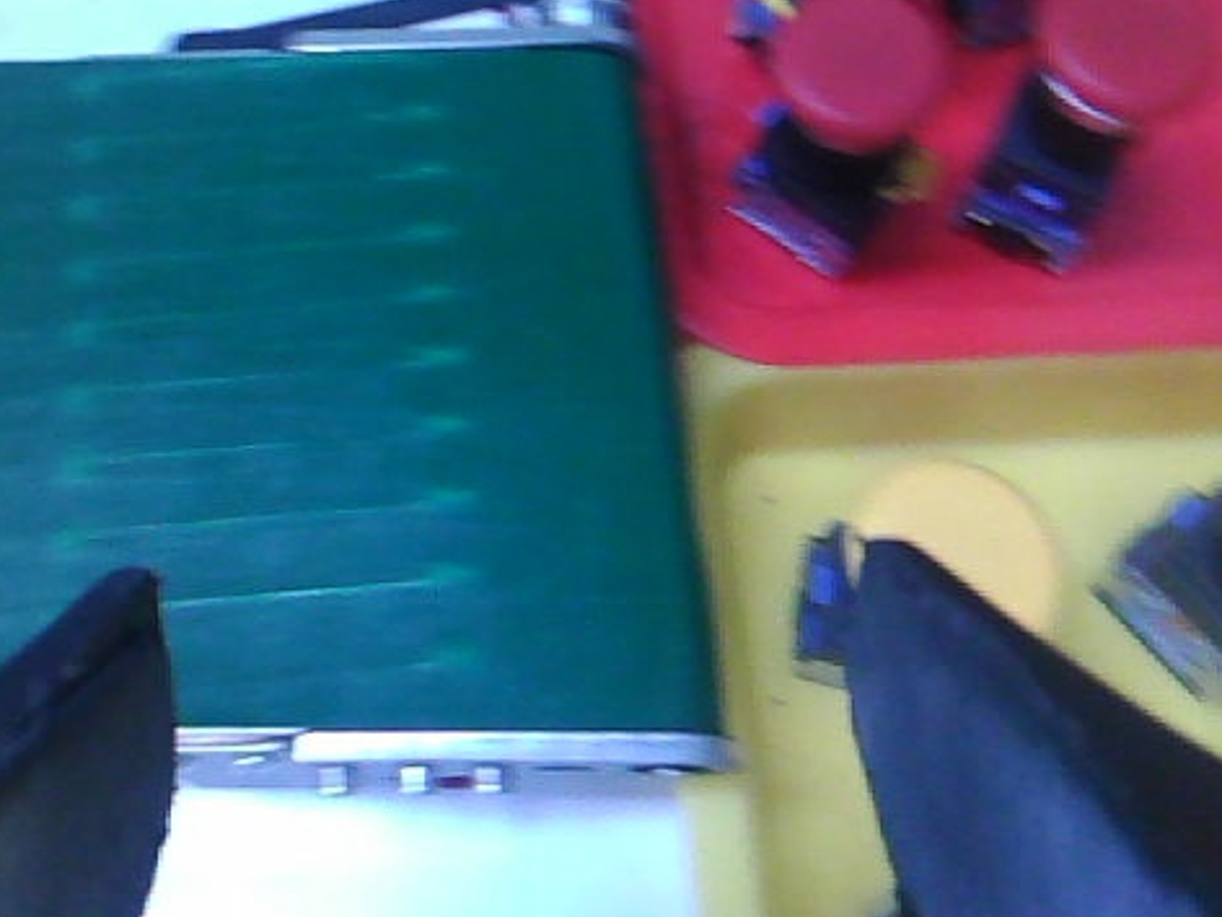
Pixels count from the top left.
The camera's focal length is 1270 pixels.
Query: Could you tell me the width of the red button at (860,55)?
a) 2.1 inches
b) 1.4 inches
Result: b) 1.4 inches
